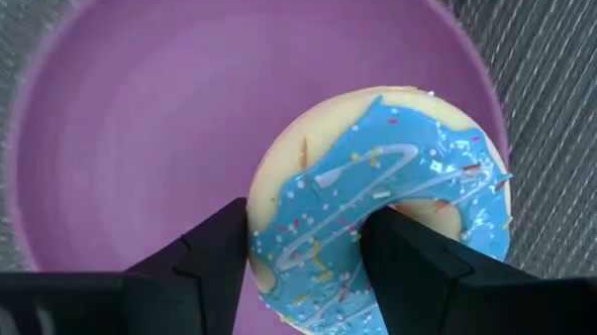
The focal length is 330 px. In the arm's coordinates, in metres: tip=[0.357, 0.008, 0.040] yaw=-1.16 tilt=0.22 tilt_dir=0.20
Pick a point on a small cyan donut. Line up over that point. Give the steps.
Small cyan donut: at (385, 147)
Spot straight below the gripper: (306, 213)
Offset right in the image ≈ 0.015 m
Offset up in the image ≈ 0.025 m
Image right, in the arm's axes = (cos(yaw), sin(yaw)) = (cos(-1.16), sin(-1.16)) = (0.399, -0.917)
Image up, in the arm's axes = (-sin(yaw), cos(yaw)) = (0.917, 0.399)
Move = offset right × image right + offset up × image up = 0.015 × (0.399, -0.917) + 0.025 × (0.917, 0.399) = (0.029, -0.004) m
New position = tip + move = (0.357, 0.008) + (0.029, -0.004) = (0.386, 0.004) m
Distance to move = √(0.029² + (-0.004)²) = 0.029 m
Lined up before the move (within 0.02 m)? 0.029 ≥ 0.02, so no
